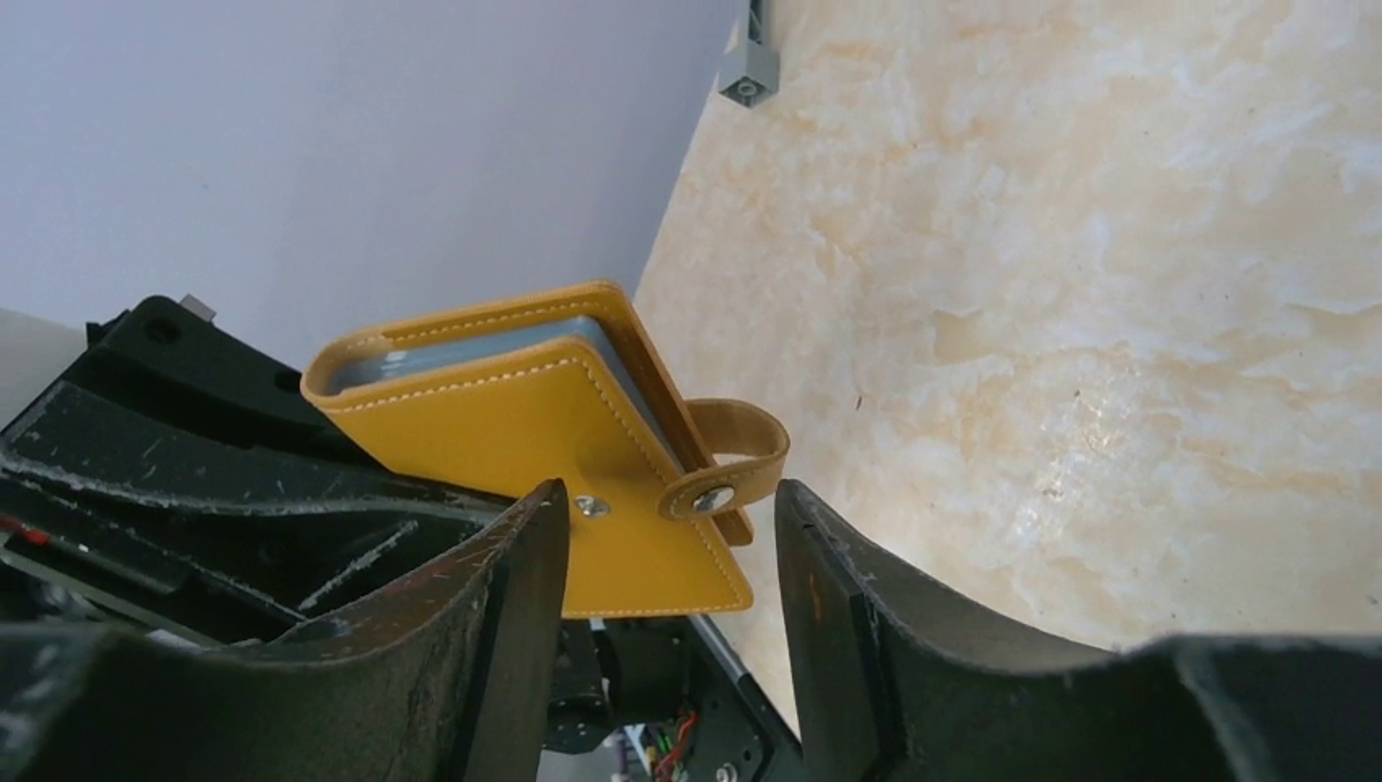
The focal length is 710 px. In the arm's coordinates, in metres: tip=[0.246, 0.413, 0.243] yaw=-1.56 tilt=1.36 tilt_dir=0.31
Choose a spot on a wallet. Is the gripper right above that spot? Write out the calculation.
Wallet: pixel (501, 395)
Where the gripper would land: (679, 493)
Gap right in the picture: about -0.005 m
Gap up in the picture: about 0.015 m
Picture right, in the arm's axes = (cos(yaw), sin(yaw)) = (cos(-1.56), sin(-1.56)) = (0.011, -1.000)
Picture up, in the arm's axes = (-sin(yaw), cos(yaw)) = (1.000, 0.011)
Move = gap right * picture right + gap up * picture up = -0.005 * (0.011, -1.000) + 0.015 * (1.000, 0.011) = (0.015, 0.005) m
Target = tip + move = (0.246, 0.413) + (0.015, 0.005) = (0.261, 0.418) m
Distance to move = sqrt(0.015^2 + 0.005^2) = 0.016 m
Lined up (within 0.02 m)? 0.016 < 0.02, so yes
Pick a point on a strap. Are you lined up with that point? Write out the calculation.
Strap: pixel (740, 430)
Where the gripper would land: (679, 493)
Gap right in the picture: about -0.001 m
Gap up in the picture: about 0.017 m
Picture right, in the arm's axes = (cos(yaw), sin(yaw)) = (cos(-1.56), sin(-1.56)) = (0.011, -1.000)
Picture up, in the arm's axes = (-sin(yaw), cos(yaw)) = (1.000, 0.011)
Move = gap right * picture right + gap up * picture up = -0.001 * (0.011, -1.000) + 0.017 * (1.000, 0.011) = (0.017, 0.001) m
Target = tip + move = (0.246, 0.413) + (0.017, 0.001) = (0.263, 0.414) m
Distance to move = sqrt(0.017^2 + 0.001^2) = 0.017 m
Lined up (within 0.02 m)? 0.017 < 0.02, so yes
